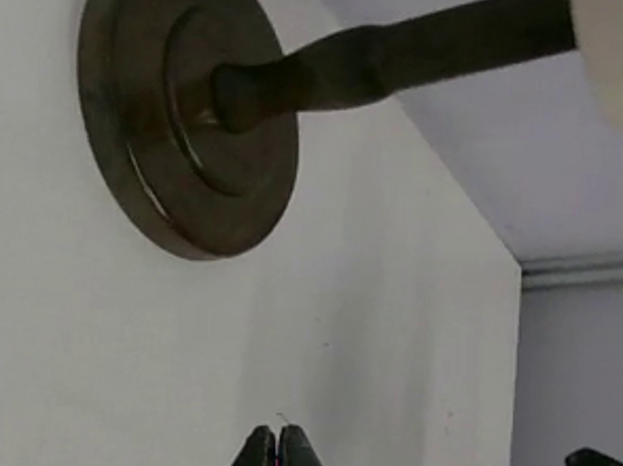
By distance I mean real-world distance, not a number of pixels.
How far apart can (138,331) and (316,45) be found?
0.154 metres

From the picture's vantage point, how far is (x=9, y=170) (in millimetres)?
328

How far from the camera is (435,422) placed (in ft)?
2.161

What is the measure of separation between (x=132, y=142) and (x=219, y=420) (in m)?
0.148

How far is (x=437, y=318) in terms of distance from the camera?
0.685 meters

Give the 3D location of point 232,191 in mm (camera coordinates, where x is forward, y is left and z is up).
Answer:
(417, 40, 20)

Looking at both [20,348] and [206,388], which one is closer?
[20,348]

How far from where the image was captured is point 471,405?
0.734 m

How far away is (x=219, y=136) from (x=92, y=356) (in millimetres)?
125

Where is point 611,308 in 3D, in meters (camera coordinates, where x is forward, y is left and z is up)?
(0.926, -0.332, -0.085)

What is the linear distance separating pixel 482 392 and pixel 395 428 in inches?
7.46

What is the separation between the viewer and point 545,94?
67.2 centimetres

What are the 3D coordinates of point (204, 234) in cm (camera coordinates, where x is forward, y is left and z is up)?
(40.2, 5.2, -0.1)

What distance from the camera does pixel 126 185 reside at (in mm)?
375

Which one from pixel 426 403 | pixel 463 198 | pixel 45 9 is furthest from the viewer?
pixel 463 198

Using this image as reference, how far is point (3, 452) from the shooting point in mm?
304

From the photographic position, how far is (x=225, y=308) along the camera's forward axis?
17.20 inches

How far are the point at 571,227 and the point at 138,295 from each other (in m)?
0.602

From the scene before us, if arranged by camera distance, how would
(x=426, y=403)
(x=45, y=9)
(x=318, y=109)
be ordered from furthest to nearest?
(x=426, y=403) > (x=318, y=109) > (x=45, y=9)

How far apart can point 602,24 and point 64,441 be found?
259mm

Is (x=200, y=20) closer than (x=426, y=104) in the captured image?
Yes

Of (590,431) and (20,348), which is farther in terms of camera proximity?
(590,431)

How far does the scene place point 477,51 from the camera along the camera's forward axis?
1.169ft
